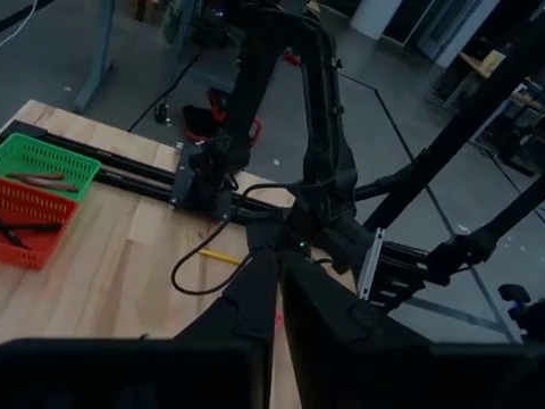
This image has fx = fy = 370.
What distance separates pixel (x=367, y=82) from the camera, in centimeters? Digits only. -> 520.1
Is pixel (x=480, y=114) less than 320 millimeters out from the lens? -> No
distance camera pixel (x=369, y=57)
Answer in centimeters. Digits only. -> 600.0
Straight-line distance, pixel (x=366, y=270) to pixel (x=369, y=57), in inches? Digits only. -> 233.7
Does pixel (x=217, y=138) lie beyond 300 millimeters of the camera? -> Yes
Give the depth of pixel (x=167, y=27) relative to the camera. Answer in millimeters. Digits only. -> 3109
